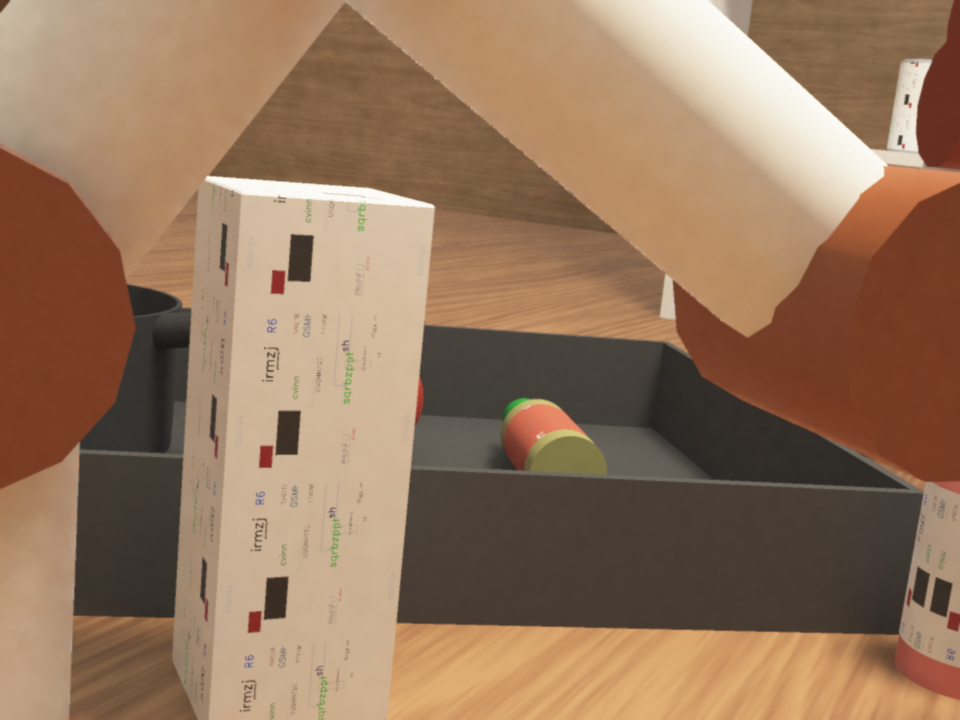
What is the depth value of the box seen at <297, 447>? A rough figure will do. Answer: approximately 427 millimeters
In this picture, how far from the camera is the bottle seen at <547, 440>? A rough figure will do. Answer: approximately 733 millimeters
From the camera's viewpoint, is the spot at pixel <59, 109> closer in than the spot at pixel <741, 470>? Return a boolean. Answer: true
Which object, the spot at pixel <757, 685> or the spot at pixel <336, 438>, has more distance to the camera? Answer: the spot at pixel <757, 685>
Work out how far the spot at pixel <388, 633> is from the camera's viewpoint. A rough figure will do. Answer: approximately 459 millimeters
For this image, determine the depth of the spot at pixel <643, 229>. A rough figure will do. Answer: approximately 326 millimeters
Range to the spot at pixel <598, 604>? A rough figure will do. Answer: approximately 575 millimeters
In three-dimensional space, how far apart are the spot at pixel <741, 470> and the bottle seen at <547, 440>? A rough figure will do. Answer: approximately 153 millimeters
